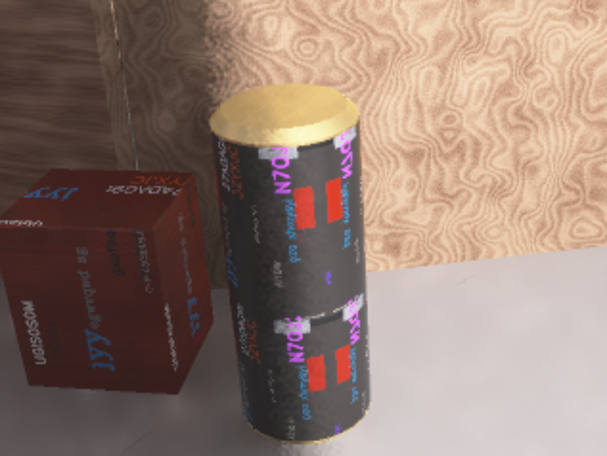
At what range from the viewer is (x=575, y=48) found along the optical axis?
42.3 cm

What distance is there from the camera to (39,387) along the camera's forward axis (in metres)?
0.405

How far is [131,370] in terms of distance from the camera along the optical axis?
39.1cm

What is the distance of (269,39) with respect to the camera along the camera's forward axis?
1.335 feet

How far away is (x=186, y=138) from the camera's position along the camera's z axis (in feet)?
1.398

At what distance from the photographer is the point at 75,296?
0.377 meters

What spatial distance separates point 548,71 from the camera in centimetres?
42.7

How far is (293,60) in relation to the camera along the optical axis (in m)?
0.413
